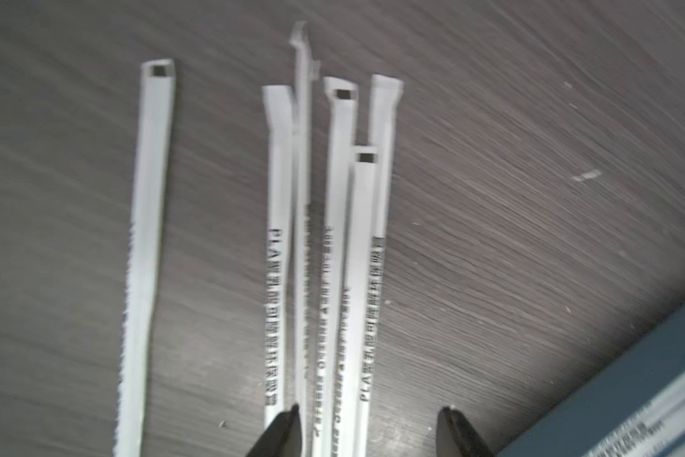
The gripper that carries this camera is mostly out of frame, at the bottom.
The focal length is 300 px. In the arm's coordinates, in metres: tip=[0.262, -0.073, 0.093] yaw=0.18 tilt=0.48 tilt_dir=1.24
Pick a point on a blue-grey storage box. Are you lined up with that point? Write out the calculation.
Blue-grey storage box: pixel (632, 380)
Where the gripper would land: (327, 349)
Offset right in the picture ≈ 0.191 m
Offset up in the picture ≈ -0.027 m
Picture right, in the arm's axes = (cos(yaw), sin(yaw)) = (cos(0.18), sin(0.18)) = (0.984, 0.179)
Picture up, in the arm's axes = (-sin(yaw), cos(yaw)) = (-0.179, 0.984)
Move = offset right × picture right + offset up × picture up = 0.191 × (0.984, 0.179) + (-0.027) × (-0.179, 0.984) = (0.193, 0.008) m
Target = tip + move = (0.262, -0.073) + (0.193, 0.008) = (0.455, -0.065) m
Distance to move = √(0.193² + 0.008²) = 0.193 m
Lined up (within 0.02 m)? 0.193 ≥ 0.02, so no
